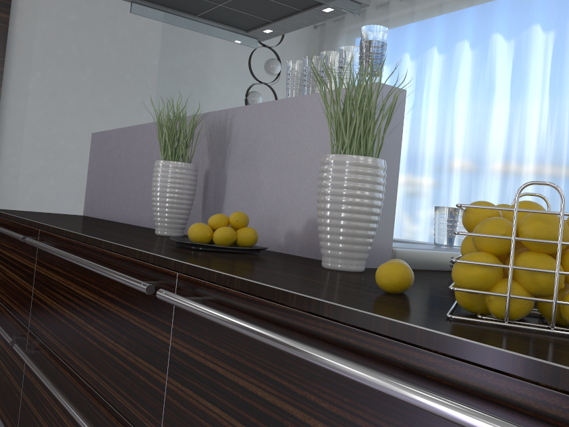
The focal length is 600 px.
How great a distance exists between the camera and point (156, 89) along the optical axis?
559 cm

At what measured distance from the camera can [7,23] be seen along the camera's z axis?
3.99m

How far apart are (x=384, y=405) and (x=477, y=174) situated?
14.1ft

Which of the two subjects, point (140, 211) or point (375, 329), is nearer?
point (375, 329)

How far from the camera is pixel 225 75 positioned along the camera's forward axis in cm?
600

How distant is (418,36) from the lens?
5290 mm

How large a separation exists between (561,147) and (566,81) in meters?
0.47

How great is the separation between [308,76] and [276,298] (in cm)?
97

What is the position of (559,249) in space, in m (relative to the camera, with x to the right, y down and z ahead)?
(0.32, 0.04, 0.69)

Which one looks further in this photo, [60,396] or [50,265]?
[50,265]

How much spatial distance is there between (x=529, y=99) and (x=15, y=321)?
377 centimetres

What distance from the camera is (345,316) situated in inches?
29.7

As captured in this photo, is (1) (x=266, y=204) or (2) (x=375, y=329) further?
(1) (x=266, y=204)

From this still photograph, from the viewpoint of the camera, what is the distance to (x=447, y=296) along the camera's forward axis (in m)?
0.98

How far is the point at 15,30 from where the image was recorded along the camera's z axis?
13.4ft

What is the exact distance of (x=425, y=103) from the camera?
17.2 feet

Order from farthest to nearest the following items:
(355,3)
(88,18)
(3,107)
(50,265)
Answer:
(88,18) → (3,107) → (355,3) → (50,265)

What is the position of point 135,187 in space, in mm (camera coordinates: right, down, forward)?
(-658, -115, 2642)

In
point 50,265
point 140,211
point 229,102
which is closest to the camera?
point 50,265

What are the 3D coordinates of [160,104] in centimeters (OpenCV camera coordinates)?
(-117, -103, 563)

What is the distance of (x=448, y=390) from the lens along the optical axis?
62 centimetres

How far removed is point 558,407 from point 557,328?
0.72 ft

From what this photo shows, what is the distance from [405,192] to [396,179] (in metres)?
3.88
